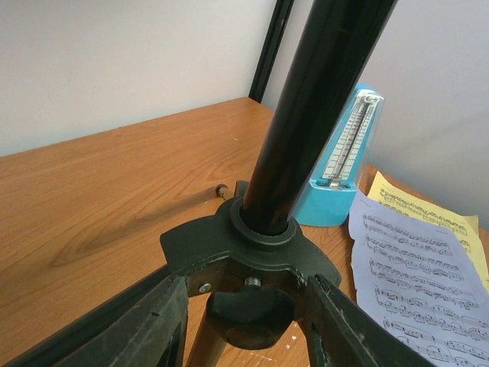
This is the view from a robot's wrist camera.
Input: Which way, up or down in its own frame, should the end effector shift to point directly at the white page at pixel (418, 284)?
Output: down
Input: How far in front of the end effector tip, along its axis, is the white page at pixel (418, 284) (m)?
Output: about 0.242 meters
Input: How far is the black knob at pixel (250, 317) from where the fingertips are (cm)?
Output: about 0.9 centimeters
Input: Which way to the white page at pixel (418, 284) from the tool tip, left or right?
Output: right
